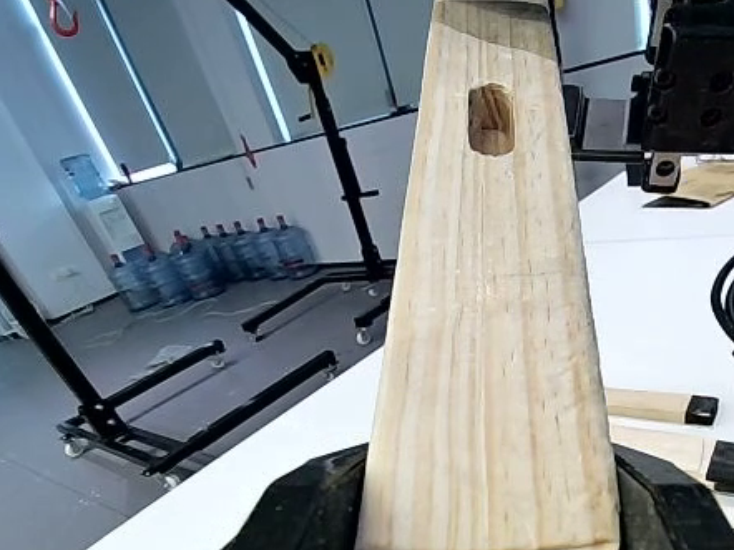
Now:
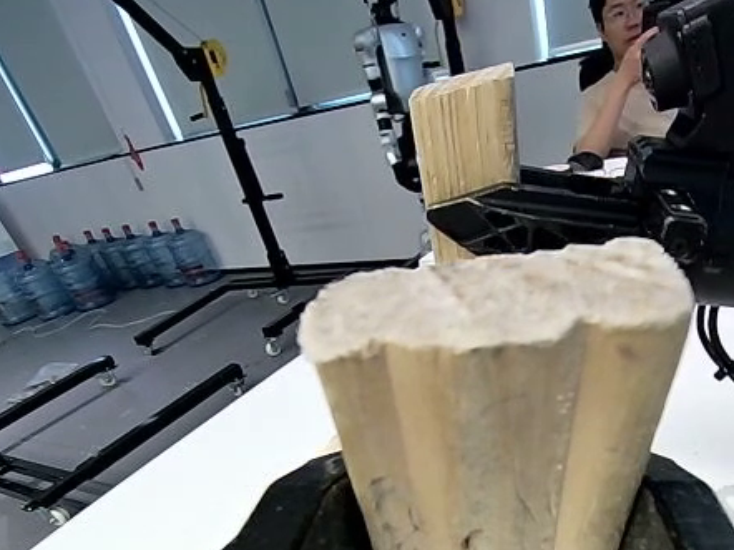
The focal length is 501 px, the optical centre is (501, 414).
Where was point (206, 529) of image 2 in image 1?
hidden
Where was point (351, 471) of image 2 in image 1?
on the gripper
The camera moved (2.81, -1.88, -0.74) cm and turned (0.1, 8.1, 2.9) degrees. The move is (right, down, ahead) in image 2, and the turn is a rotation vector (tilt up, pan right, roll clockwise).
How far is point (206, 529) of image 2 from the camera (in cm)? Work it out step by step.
In image 1: hidden, so can't triangulate
Estimated depth ~ 37.8 cm
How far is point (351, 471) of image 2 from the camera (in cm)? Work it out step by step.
In image 1: it moves with the camera, so can't triangulate
Estimated depth ~ 6.9 cm
